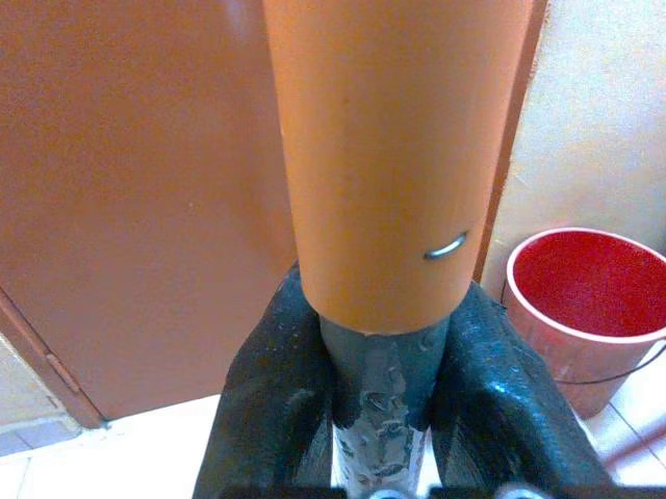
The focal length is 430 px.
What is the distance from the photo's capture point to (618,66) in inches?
24.62

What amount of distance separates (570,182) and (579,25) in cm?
28.4

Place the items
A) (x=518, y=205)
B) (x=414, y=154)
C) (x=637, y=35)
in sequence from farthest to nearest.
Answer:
(x=518, y=205), (x=637, y=35), (x=414, y=154)

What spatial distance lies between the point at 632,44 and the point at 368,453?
2.465 ft

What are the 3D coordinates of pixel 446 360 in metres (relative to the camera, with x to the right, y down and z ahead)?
(0.017, 0.017, 0.067)

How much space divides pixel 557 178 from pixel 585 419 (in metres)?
0.457

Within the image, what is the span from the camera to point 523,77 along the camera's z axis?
589 millimetres

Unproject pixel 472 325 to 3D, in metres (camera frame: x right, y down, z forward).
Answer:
(0.021, 0.012, 0.066)

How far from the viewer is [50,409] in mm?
784

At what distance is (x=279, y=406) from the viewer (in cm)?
5.8

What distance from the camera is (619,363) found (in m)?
0.687

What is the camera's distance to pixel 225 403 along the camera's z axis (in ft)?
0.200

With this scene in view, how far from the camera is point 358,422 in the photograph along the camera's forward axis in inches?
2.89

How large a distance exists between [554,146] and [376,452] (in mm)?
738

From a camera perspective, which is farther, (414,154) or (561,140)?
(561,140)

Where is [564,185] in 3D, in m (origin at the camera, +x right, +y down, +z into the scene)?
(0.412, -0.116, 0.767)

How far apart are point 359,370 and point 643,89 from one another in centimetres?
81.2

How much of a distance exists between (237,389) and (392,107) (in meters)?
0.044

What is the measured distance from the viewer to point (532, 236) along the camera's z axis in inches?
33.07

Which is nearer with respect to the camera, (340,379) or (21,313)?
(340,379)

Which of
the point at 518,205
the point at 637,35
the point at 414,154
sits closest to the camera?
the point at 414,154

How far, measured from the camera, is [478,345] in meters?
0.063

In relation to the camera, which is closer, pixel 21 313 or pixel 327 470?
pixel 327 470
